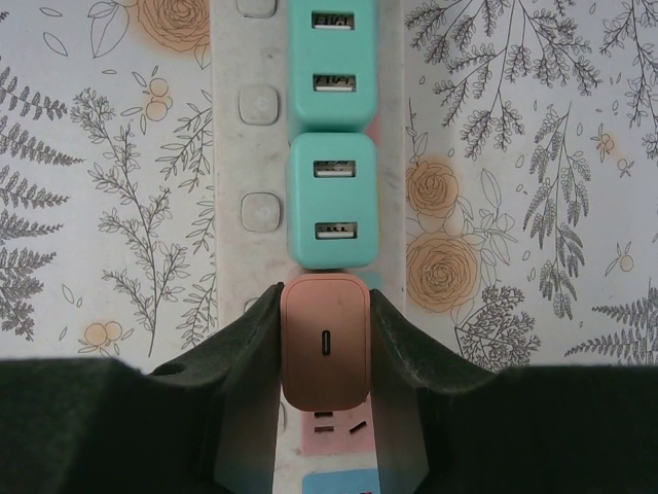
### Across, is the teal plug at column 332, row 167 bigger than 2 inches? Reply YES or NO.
NO.

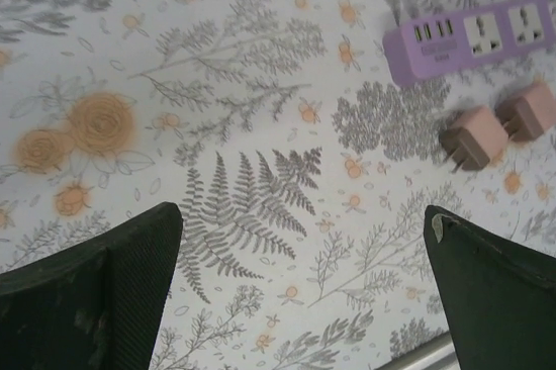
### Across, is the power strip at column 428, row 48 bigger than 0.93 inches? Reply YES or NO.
YES.

